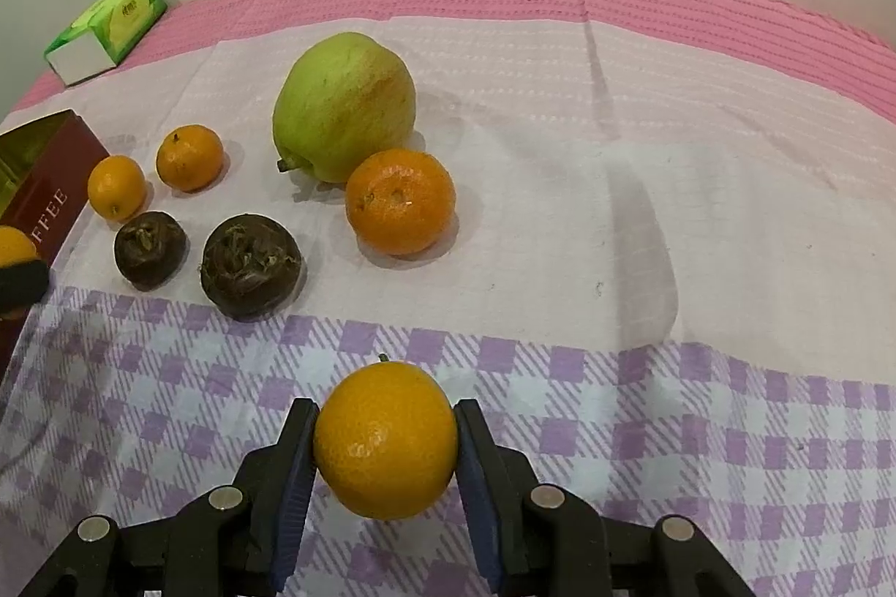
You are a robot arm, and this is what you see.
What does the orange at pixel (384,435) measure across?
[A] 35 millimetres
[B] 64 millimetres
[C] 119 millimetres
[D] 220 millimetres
A
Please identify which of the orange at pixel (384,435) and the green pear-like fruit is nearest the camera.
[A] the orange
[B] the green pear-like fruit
A
